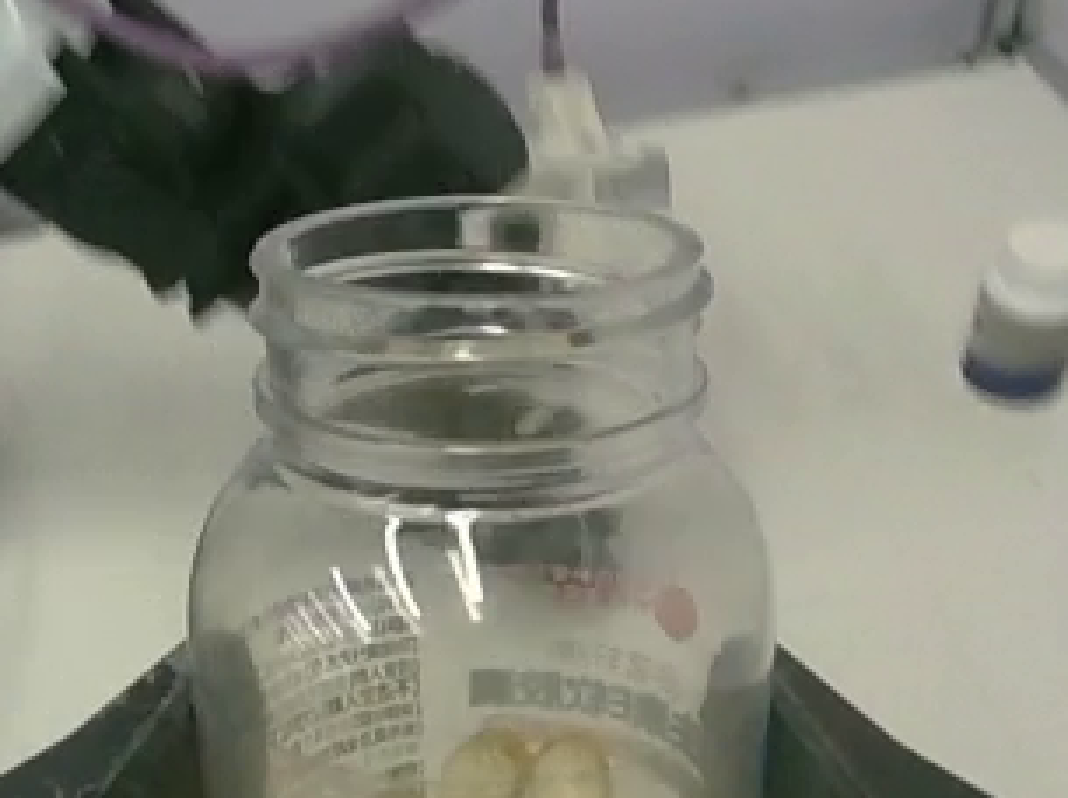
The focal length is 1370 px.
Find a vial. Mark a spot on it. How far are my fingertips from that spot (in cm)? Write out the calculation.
Where the fingertips would meet: pixel (489, 661), depth ≈ 14.9 cm
Vial: pixel (1031, 313), depth ≈ 63.6 cm
Forward = object depth − fingertip depth = 63.6 − 14.9 = 48.7 cm
Right of the fingertips ≈ 24.9 cm
Down from the fingertips ≈ -10.5 cm
Total distance = √(forward² + right² + down²) = √(48.7² + 24.9² + (-10.5)²) = 55.7 cm
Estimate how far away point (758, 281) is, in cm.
75.9
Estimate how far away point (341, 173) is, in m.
0.45
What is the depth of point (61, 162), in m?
0.44
